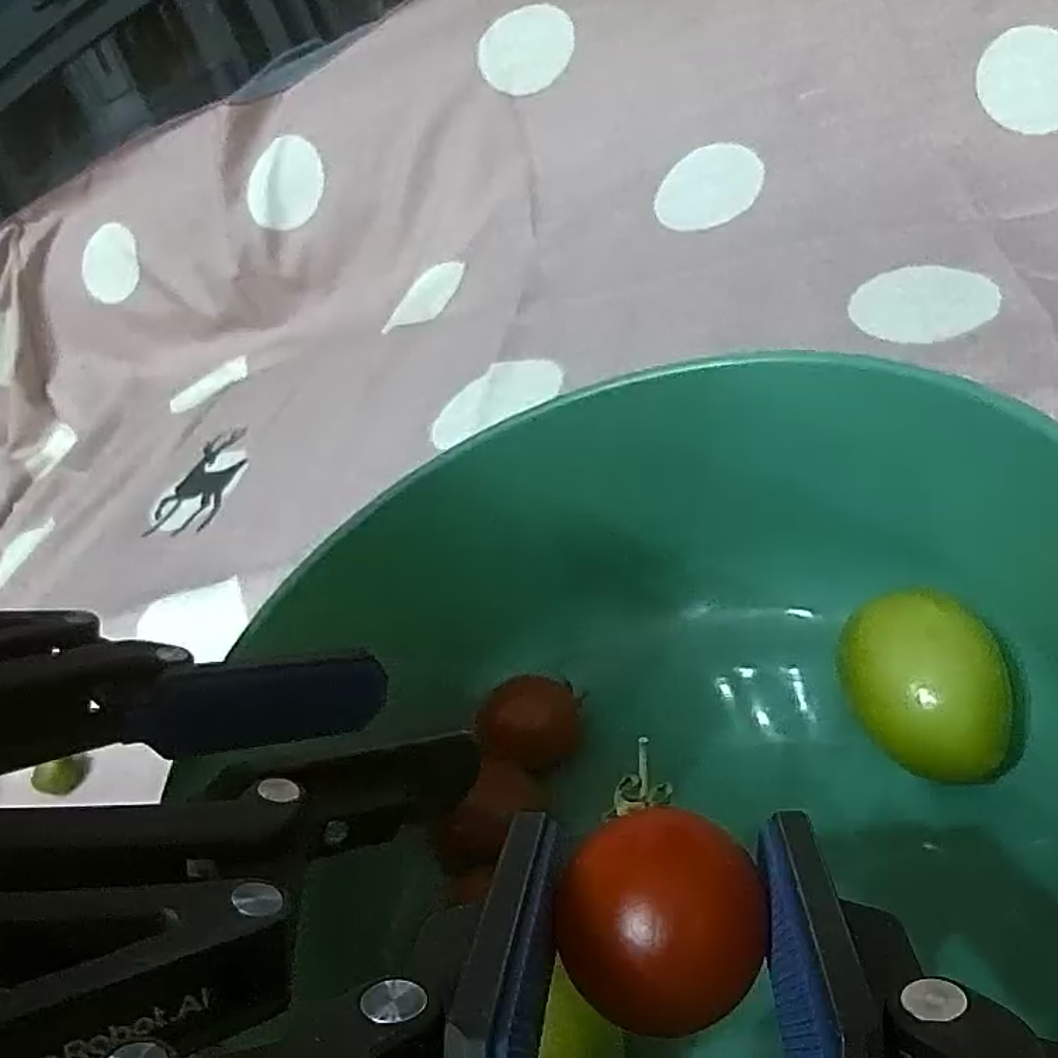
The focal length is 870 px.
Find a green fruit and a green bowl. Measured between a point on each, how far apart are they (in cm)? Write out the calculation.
Green fruit: at (918, 658), depth: about 18.7 cm
Green bowl: at (668, 544), depth: about 24.4 cm
Offset across the image: about 6.2 cm
Depth offset = 24.4 - 18.7 = 5.7 cm
Total distance = sqrt(offset across the image^2 + depth offset^2) = sqrt(6.2^2 + 5.7^2) = 8.4 cm
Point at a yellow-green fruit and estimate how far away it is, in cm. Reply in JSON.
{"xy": [582, 1051], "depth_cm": 15.4}
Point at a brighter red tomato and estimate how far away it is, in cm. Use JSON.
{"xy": [661, 905], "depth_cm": 10.2}
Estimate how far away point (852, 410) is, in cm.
20.4
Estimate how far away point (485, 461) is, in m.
0.226
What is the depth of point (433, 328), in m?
0.493
